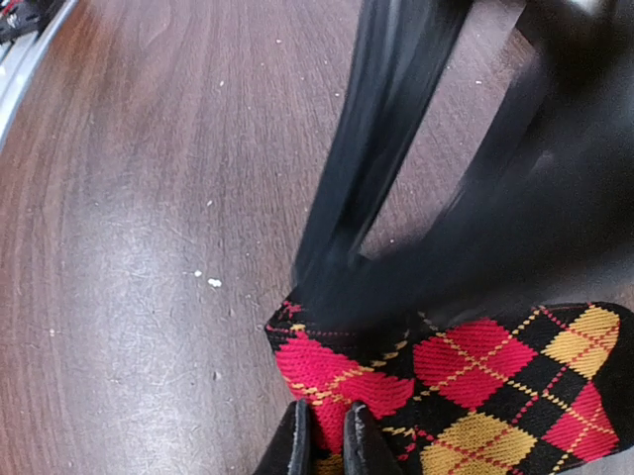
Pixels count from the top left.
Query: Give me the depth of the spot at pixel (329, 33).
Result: 181 millimeters
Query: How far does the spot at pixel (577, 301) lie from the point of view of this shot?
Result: 125 millimeters
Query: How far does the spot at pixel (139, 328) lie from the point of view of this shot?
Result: 103 millimeters
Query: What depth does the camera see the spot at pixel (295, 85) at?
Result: 157 millimeters
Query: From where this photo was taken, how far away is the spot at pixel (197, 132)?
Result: 139 millimeters
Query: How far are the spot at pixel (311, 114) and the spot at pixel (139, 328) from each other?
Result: 117 millimeters
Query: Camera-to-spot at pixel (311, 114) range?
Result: 150 millimeters
